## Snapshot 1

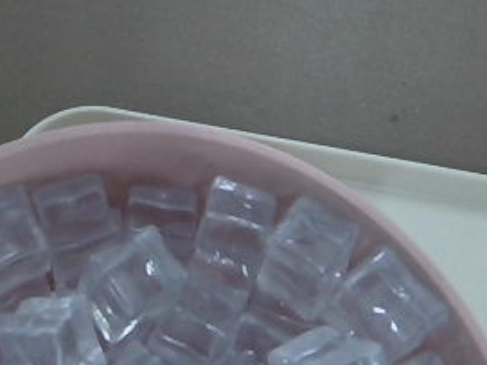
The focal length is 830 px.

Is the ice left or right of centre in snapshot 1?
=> right
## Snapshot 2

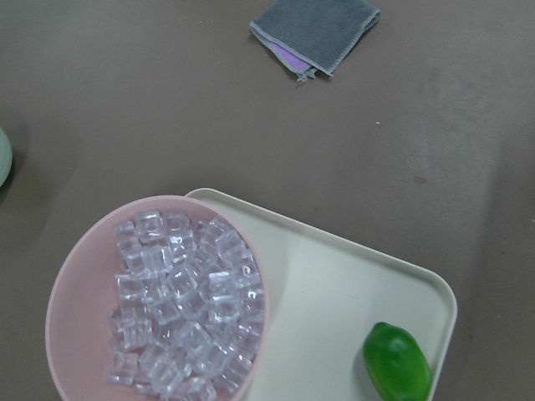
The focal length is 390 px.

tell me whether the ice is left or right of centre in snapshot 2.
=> left
